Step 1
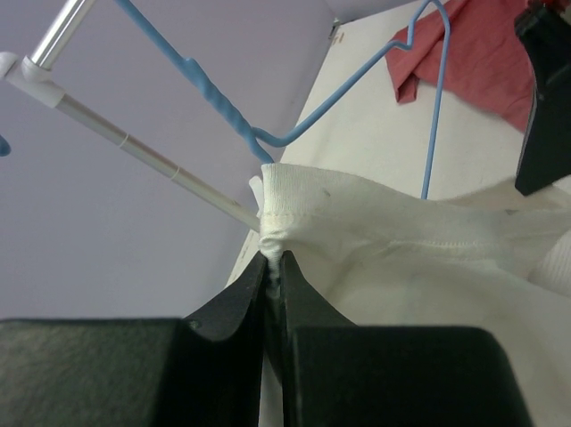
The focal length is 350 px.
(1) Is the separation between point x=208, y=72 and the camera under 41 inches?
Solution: Yes.
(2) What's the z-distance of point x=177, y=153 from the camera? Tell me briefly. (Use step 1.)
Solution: 25.9 inches.
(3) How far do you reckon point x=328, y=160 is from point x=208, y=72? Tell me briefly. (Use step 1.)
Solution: approx 11.5 inches
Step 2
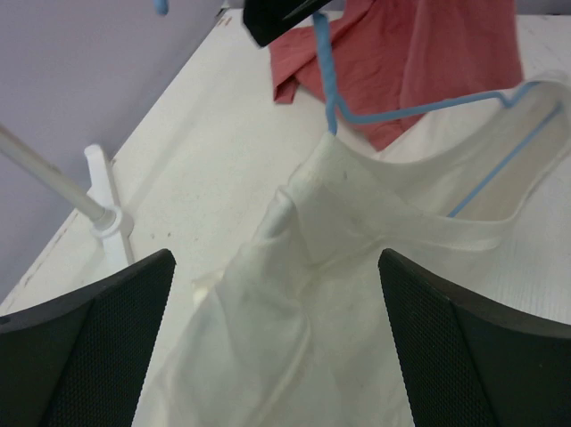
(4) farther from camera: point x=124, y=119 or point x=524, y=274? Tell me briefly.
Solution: Point x=124, y=119, by depth.
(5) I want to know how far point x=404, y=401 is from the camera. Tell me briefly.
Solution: Looks like 13.1 inches.
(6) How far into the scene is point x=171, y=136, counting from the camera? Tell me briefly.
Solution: Roughly 24.2 inches.
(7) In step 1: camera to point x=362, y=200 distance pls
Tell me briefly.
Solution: I'd estimate 6.0 inches.
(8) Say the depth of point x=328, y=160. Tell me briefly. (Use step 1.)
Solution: 26.7 inches from the camera.
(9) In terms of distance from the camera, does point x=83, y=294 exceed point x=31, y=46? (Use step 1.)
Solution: Yes.
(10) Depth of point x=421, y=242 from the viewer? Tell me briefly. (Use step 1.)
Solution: It's 7.1 inches away.
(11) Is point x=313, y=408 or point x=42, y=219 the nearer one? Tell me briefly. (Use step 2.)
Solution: Looks like point x=313, y=408.
